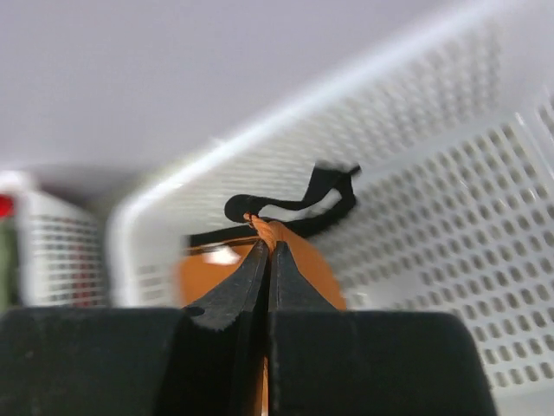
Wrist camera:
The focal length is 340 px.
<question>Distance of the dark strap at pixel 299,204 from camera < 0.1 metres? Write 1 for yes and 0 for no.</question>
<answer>0</answer>
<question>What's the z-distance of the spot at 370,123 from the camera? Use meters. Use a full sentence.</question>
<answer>The depth of the spot at 370,123 is 0.229 metres.</answer>
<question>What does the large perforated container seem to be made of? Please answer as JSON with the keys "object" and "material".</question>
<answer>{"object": "perforated container", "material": "plastic"}</answer>
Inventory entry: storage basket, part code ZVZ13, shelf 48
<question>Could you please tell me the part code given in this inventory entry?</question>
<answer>ZVZ13</answer>
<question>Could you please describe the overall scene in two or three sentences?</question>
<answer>A dark two-fingered gripper reaches down into a white basket with rows of small holes, where it meets an orange item with a black strap-like part that has a pale grey stripe. Part of another white basket is visible at the left edge, with something red and something green near it. A plain, pale grey surface fills the blurry upper part of the background.</answer>
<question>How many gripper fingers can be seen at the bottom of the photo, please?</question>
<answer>Two fingers</answer>
